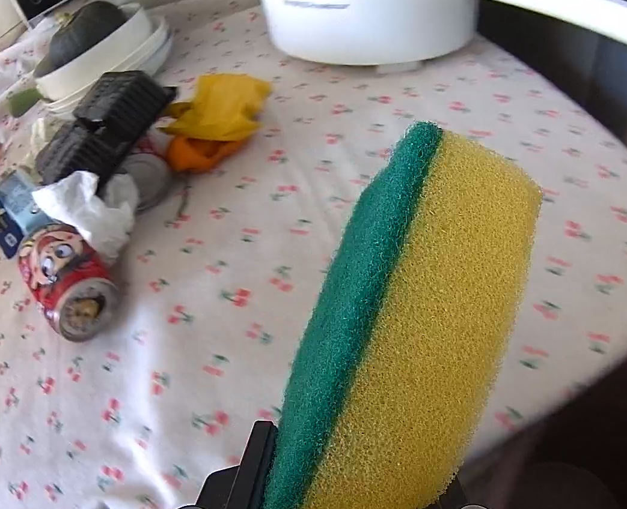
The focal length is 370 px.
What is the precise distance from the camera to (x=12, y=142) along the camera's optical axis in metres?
0.482

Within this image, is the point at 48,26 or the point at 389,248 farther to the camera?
the point at 48,26

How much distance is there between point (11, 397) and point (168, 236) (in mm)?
177

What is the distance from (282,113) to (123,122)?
0.149 m

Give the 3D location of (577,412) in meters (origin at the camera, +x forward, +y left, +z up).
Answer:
(0.196, -0.155, -0.088)

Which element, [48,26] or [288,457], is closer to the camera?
[288,457]

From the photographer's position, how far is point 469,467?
0.173 meters

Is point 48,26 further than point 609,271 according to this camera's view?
Yes

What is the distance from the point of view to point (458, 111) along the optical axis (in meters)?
0.328

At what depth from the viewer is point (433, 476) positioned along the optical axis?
0.075 meters

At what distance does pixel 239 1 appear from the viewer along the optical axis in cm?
52.0

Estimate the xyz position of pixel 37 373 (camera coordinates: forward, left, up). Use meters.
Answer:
(0.250, 0.204, -0.080)

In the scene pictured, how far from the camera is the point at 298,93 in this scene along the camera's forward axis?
38.2cm

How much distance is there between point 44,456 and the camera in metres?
0.209

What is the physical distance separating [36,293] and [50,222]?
7.2cm

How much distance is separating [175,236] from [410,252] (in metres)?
0.237

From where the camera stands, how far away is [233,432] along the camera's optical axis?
0.190m

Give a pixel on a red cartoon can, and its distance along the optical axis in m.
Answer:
[64,274], 0.236 m
